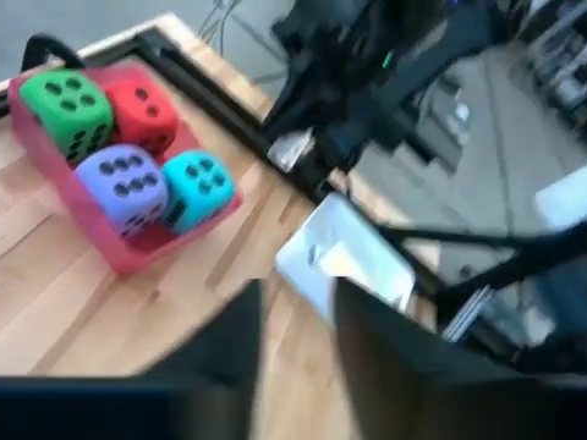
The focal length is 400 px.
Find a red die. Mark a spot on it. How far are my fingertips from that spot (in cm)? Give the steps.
Where the fingertips would meet: at (301, 293), depth ~ 11.0 cm
Red die: at (146, 116), depth ~ 49.1 cm
Ahead = object depth - fingertip depth = 49.1 - 11.0 = 38.1 cm
Right of the fingertips ~ -15.8 cm
Down from the fingertips ~ -15.2 cm
Straight-line distance = sqrt(ahead**2 + right**2 + down**2) = sqrt(38.1**2 + (-15.8)**2 + (-15.2)**2) = 44.0 cm
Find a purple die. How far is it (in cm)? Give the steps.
Position in the image: (119, 172)
Edge pixels: (102, 150), (153, 221)
Apparent size = sqrt((153 - 102)**2 + (221 - 150)**2) = 87 px
Actual size ~ 9.8 cm
Depth = focal length * actual size / apparent size = 400 * 9.8 / 87 = 45.1 cm
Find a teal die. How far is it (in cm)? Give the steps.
Position in the image: (197, 176)
Edge pixels: (174, 158), (208, 219)
Apparent size = sqrt((208 - 174)**2 + (219 - 158)**2) = 70 px
Actual size ~ 8.5 cm
Depth = focal length * actual size / apparent size = 400 * 8.5 / 70 = 48.6 cm
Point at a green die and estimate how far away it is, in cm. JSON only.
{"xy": [67, 103], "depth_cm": 44.0}
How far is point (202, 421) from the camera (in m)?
0.041
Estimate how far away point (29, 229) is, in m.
0.426
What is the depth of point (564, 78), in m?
4.878
